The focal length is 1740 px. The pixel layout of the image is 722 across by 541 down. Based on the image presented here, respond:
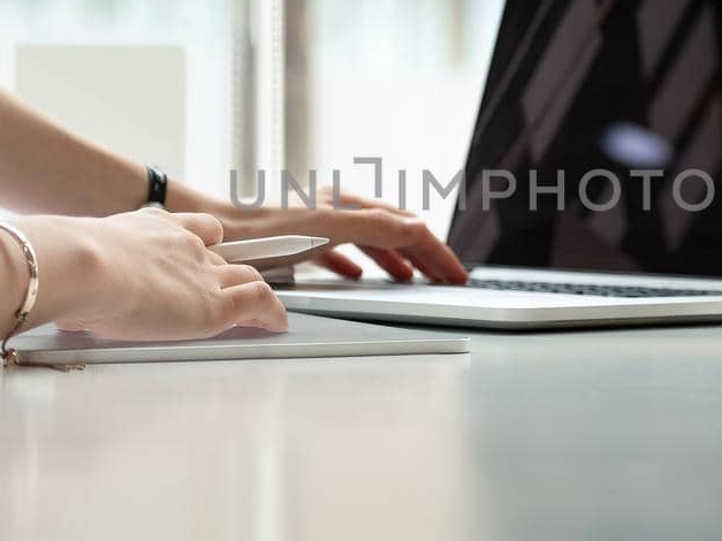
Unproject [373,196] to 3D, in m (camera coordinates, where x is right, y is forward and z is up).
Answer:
(0.02, 2.23, 0.10)

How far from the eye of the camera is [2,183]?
1.41 m

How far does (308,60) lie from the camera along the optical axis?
7.33ft

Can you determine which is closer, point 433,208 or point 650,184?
point 650,184

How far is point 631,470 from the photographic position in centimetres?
54

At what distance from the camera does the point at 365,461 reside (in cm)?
58

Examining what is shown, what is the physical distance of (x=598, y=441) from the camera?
606 mm

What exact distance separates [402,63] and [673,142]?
2.87ft

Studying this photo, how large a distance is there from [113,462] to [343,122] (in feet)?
5.48

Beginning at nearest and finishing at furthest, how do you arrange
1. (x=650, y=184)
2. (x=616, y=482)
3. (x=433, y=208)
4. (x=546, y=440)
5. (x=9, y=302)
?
(x=616, y=482)
(x=546, y=440)
(x=9, y=302)
(x=650, y=184)
(x=433, y=208)

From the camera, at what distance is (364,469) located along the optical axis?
56cm

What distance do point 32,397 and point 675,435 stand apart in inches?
12.1

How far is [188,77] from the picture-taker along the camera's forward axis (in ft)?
7.35

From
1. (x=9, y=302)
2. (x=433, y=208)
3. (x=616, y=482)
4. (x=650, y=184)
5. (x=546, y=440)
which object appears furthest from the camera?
(x=433, y=208)

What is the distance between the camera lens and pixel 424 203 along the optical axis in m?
2.22

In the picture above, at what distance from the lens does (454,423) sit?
67cm

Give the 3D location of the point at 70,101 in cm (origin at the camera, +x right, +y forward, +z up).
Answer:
(-37, 224, 22)

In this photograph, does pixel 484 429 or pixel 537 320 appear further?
pixel 537 320

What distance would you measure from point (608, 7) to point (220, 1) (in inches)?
34.2

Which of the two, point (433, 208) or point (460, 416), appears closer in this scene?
point (460, 416)

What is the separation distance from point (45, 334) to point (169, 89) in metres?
1.22

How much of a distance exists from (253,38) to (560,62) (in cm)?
82

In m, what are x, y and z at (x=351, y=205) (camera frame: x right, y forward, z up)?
(-0.01, 1.46, 0.05)
